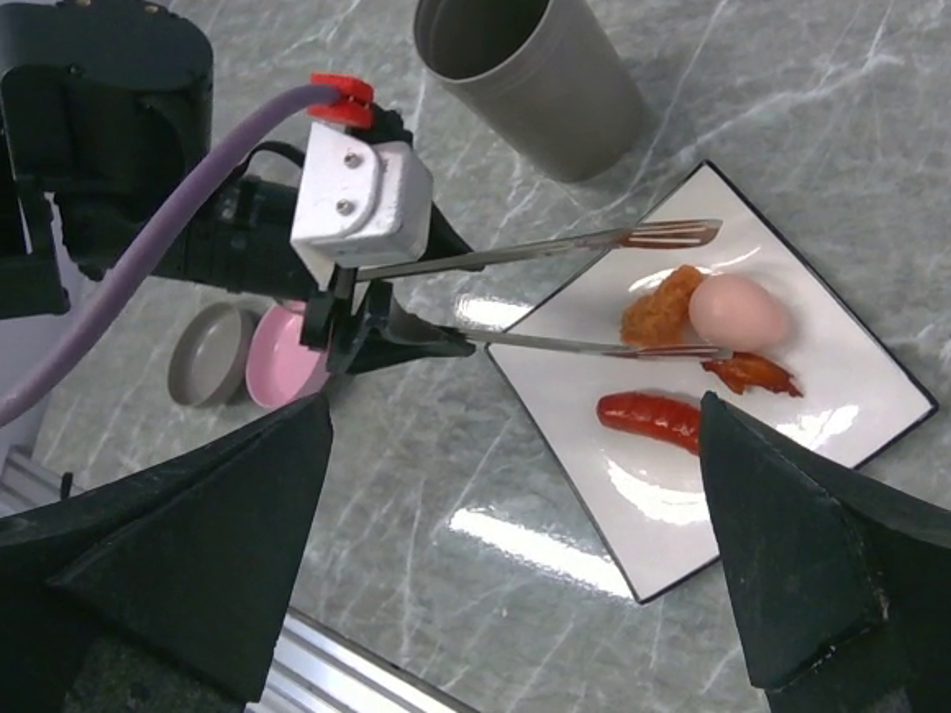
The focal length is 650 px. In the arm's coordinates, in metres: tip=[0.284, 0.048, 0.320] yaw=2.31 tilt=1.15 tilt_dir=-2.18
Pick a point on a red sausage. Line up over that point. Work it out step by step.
Red sausage: pixel (650, 415)
Where the gripper would land: (747, 452)
Error right in the image: about -0.053 m
Error up in the image: about 0.023 m
Image right, in the arm's axes = (cos(yaw), sin(yaw)) = (cos(2.31), sin(2.31)) = (-0.674, 0.739)
Image up, in the arm's axes = (-sin(yaw), cos(yaw)) = (-0.739, -0.674)
Move = error right * image right + error up * image up = -0.053 * (-0.674, 0.739) + 0.023 * (-0.739, -0.674) = (0.019, -0.055) m
Goal = tip + move = (0.284, 0.048) + (0.019, -0.055) = (0.303, -0.007) m
Length of the move = sqrt(0.019^2 + (-0.055)^2) = 0.058 m
Already lined up (within 0.02 m)? 0.058 >= 0.02, so no
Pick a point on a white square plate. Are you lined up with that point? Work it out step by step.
White square plate: pixel (640, 487)
Where the gripper would land: (747, 452)
Error right in the image: about -0.068 m
Error up in the image: about -0.022 m
Image right, in the arm's axes = (cos(yaw), sin(yaw)) = (cos(2.31), sin(2.31)) = (-0.674, 0.739)
Image up, in the arm's axes = (-sin(yaw), cos(yaw)) = (-0.739, -0.674)
Move = error right * image right + error up * image up = -0.068 * (-0.674, 0.739) + (-0.022) * (-0.739, -0.674) = (0.062, -0.035) m
Goal = tip + move = (0.284, 0.048) + (0.062, -0.035) = (0.346, 0.013) m
Length of the move = sqrt(0.062^2 + (-0.035)^2) = 0.071 m
Lined up (within 0.02 m)? 0.071 >= 0.02, so no
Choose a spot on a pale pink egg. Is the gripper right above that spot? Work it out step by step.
Pale pink egg: pixel (735, 315)
Where the gripper would land: (747, 452)
Error right in the image: about 0.007 m
Error up in the image: about 0.080 m
Image right, in the arm's axes = (cos(yaw), sin(yaw)) = (cos(2.31), sin(2.31)) = (-0.674, 0.739)
Image up, in the arm's axes = (-sin(yaw), cos(yaw)) = (-0.739, -0.674)
Move = error right * image right + error up * image up = 0.007 * (-0.674, 0.739) + 0.080 * (-0.739, -0.674) = (-0.064, -0.049) m
Goal = tip + move = (0.284, 0.048) + (-0.064, -0.049) = (0.220, -0.001) m
Length of the move = sqrt((-0.064)^2 + (-0.049)^2) = 0.081 m
Lined up (within 0.02 m)? 0.081 >= 0.02, so no
